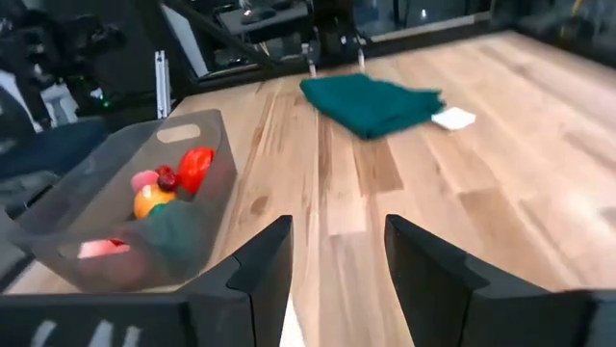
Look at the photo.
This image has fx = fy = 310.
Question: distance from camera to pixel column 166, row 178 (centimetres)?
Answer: 35.2 cm

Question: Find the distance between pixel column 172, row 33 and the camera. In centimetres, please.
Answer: 66.7 cm

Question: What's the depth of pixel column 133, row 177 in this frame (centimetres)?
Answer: 38.5 cm

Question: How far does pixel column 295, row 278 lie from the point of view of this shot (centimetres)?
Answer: 25.4 cm

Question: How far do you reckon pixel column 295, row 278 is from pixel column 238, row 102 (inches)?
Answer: 18.1 in

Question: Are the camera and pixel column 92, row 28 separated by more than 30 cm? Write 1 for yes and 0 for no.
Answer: 1

